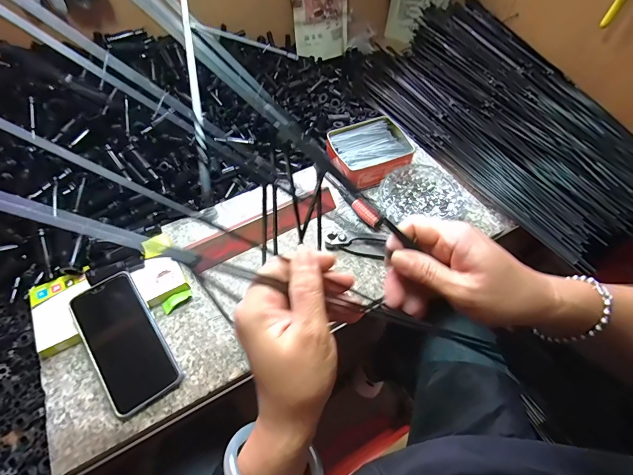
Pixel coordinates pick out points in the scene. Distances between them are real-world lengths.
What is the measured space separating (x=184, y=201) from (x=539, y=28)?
77.8 centimetres

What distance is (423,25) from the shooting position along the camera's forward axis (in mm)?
750

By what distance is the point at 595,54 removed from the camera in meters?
0.641

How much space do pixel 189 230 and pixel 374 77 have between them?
512 millimetres

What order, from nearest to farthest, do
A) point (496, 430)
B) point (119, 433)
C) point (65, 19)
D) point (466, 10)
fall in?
point (119, 433), point (496, 430), point (65, 19), point (466, 10)

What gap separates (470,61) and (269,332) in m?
0.721

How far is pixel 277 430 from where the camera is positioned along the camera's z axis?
20.7 centimetres

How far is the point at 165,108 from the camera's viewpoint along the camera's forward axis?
550 mm

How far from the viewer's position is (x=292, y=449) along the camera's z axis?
20.6cm

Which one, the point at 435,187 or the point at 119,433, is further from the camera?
the point at 435,187

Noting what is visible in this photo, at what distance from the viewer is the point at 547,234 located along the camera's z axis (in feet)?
1.680

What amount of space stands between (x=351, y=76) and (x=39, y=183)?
2.033ft

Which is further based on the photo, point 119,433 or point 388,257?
point 119,433

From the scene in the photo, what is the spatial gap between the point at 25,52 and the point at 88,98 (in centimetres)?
14.6

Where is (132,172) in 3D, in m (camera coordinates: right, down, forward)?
(-0.274, -0.097, 0.501)

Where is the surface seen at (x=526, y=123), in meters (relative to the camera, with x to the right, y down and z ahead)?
(0.385, -0.208, 0.613)

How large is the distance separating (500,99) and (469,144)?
0.401 ft

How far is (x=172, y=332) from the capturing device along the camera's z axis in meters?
0.423

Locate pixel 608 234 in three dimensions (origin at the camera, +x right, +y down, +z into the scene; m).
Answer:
(0.444, -0.005, 0.510)

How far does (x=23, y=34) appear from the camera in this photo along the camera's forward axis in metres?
0.532

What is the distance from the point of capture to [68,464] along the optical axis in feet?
1.139

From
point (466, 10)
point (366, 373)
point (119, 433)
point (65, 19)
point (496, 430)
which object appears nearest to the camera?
point (119, 433)

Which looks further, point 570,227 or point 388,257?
point 570,227
